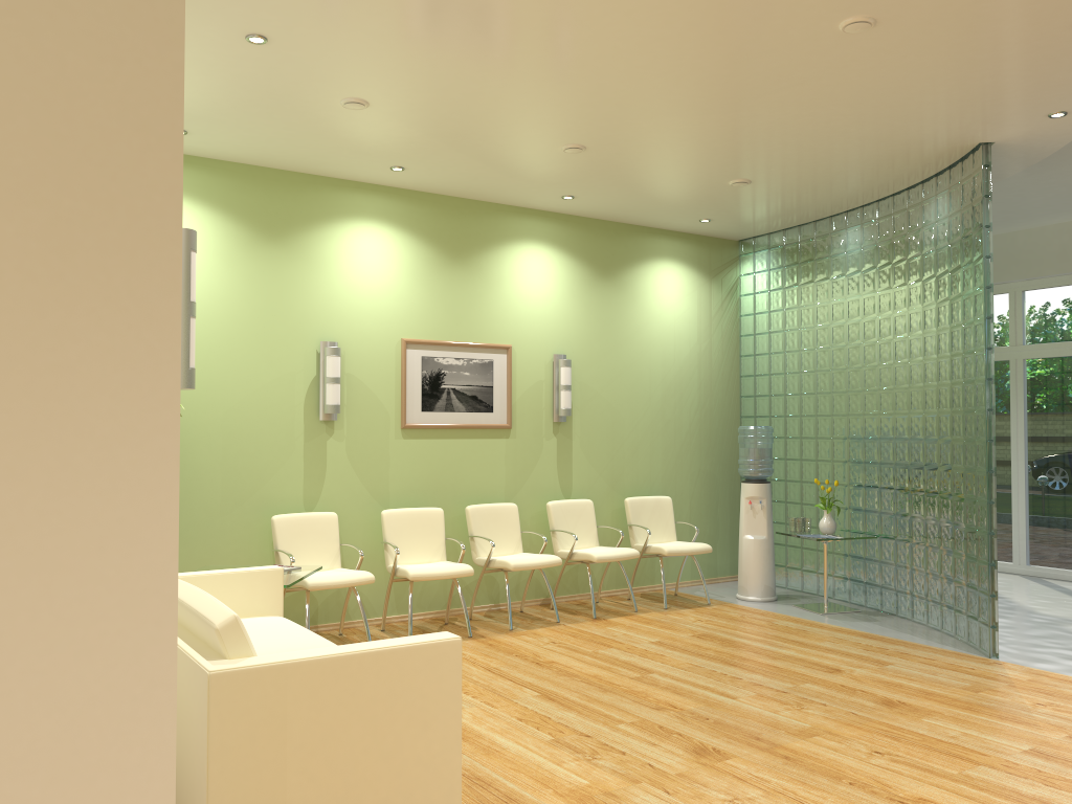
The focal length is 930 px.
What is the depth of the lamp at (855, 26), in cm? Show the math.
Endpoints: (839, 27), (876, 22)
Physical size: about 17.2 cm
Size in the image = sqrt((876 - 839)^2 + (27 - 22)^2) = 37 px
Depth = focal length * physical size / size in the image = 930 * 17.2 / 37 = 432.3 cm
